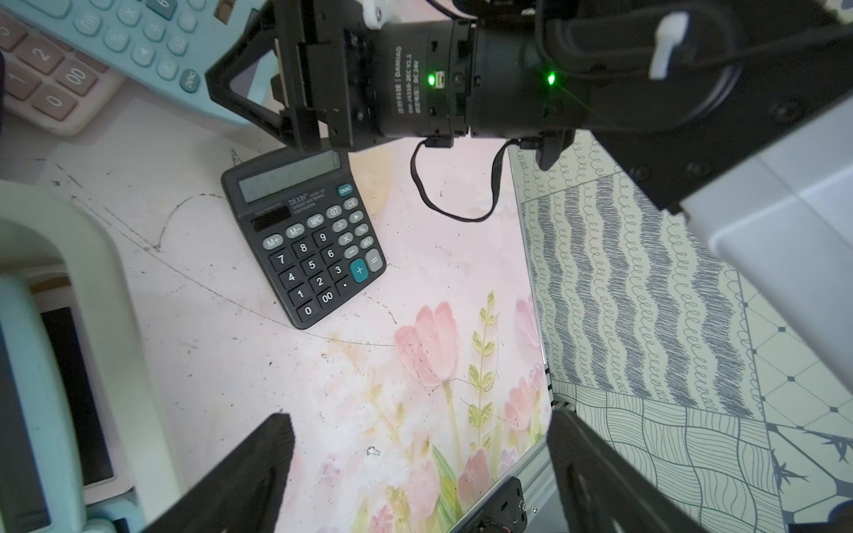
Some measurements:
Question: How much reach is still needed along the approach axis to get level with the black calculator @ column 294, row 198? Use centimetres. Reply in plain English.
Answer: For the fingertips to be even with the black calculator @ column 294, row 198, the arm must advance 20.9 cm.

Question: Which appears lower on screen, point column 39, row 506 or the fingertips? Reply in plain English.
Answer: Point column 39, row 506 is lower in the camera image.

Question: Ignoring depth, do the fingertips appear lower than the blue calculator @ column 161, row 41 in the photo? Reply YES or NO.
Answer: YES.

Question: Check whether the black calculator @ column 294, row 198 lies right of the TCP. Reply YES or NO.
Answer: NO.

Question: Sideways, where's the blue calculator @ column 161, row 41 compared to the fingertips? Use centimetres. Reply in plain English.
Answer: Lining my fingers up with the blue calculator @ column 161, row 41 takes a sideways move of 19.6 cm to the left.

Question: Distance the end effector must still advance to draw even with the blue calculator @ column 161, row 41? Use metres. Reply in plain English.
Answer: The forward distance from the fingertips along the approach axis to the blue calculator @ column 161, row 41 is 0.209 m.

